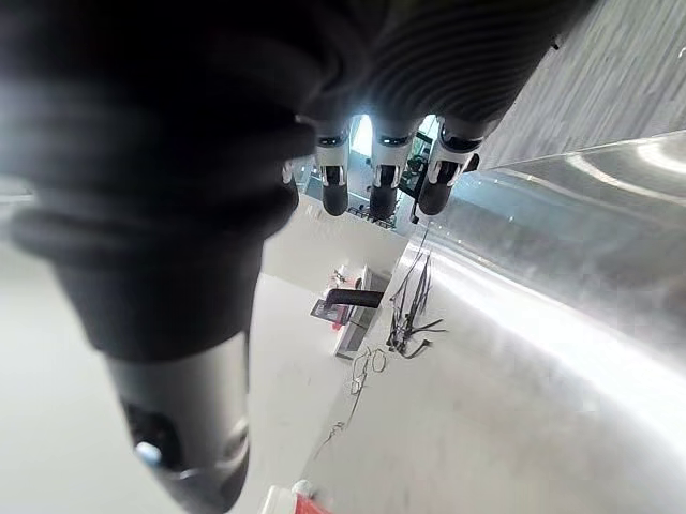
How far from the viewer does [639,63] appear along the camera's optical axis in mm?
1084

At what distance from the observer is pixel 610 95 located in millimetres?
1168

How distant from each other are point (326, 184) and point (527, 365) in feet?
0.622

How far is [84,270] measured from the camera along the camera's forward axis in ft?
0.162

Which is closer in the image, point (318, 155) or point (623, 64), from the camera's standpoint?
point (318, 155)

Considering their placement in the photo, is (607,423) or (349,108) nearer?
(349,108)

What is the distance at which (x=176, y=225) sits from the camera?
48 mm

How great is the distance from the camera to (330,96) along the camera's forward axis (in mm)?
71

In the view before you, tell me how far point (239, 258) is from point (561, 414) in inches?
8.59

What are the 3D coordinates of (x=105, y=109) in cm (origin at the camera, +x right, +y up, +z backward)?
(-3.0, 2.1, -4.2)

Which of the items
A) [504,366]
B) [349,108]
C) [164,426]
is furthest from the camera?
[504,366]

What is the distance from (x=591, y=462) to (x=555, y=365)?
60 mm

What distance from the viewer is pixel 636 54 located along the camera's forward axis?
1113 millimetres

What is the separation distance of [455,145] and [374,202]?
0.065m

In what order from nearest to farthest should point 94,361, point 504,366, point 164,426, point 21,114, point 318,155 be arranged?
point 21,114 → point 164,426 → point 318,155 → point 504,366 → point 94,361

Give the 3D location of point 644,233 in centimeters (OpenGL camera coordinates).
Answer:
(18.4, 2.1, -19.1)

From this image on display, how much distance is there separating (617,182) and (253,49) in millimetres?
283

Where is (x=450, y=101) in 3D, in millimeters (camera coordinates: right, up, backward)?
(29, 42, -81)

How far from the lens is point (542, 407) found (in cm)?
20.3

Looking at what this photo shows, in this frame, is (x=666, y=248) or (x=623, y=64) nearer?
(x=666, y=248)

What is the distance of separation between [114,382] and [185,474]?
0.025 metres

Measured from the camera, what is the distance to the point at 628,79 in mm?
1112

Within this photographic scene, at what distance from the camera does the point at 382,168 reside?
0.163 meters
